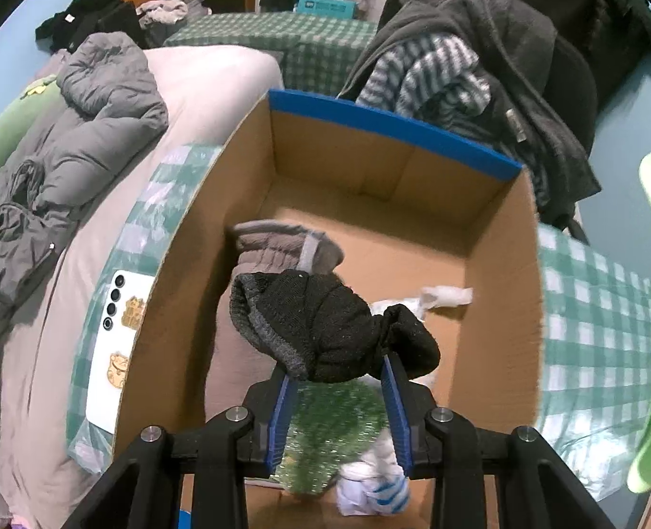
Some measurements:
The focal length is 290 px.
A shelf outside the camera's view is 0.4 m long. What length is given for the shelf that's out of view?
0.4 m
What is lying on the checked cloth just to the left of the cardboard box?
A white phone is lying there.
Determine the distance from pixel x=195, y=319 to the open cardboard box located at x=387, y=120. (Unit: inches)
8.0 in
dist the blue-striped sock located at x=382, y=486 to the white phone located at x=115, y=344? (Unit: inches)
10.1 in
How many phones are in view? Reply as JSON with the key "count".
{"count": 1}
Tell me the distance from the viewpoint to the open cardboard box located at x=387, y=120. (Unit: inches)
7.9 in
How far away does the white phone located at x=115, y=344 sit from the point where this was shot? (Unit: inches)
8.5 in
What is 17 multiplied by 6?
102
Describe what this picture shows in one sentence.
A black gripper reaches over an open cardboard box holding socks and other soft items, with a checked cloth, a phone and clothing around it.
